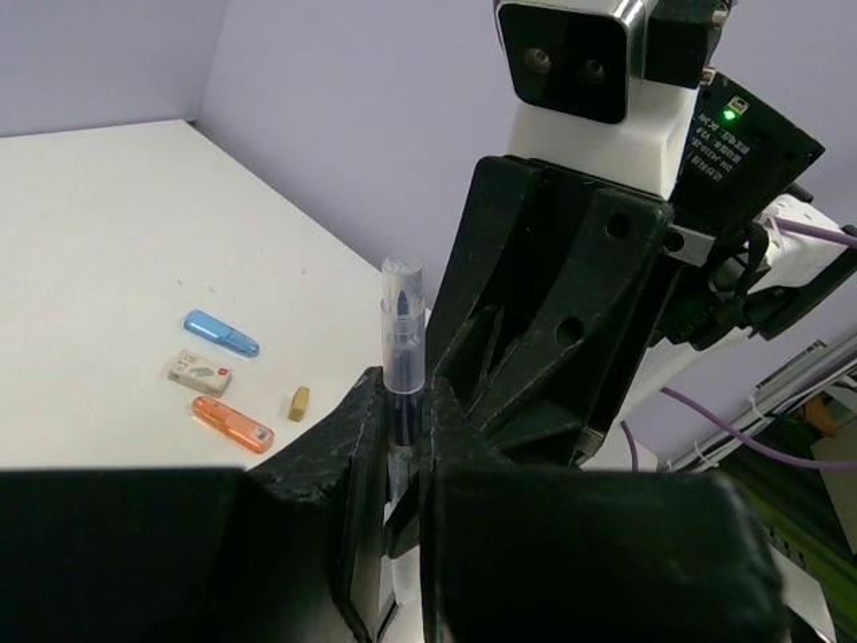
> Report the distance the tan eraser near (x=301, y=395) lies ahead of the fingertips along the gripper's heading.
Close to 220 mm.
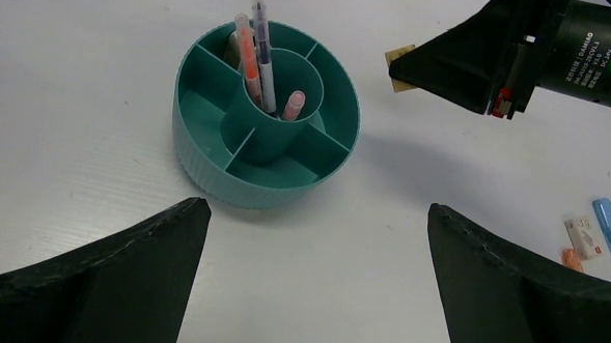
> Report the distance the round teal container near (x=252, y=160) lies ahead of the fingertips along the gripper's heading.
Close to 145 mm.
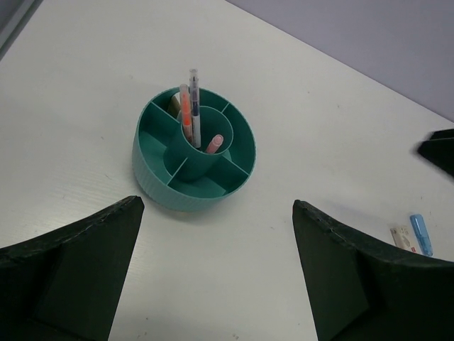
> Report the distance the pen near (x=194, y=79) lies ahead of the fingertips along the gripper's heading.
Close to 164 mm.
